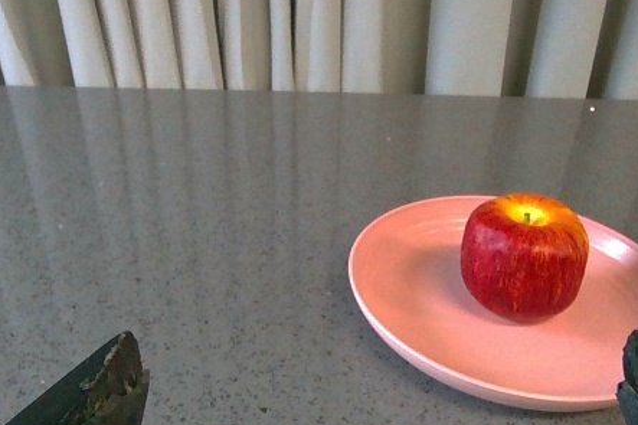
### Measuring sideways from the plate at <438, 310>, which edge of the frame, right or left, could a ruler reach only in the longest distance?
left

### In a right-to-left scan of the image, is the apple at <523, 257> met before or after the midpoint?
before

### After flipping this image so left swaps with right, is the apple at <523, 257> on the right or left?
left

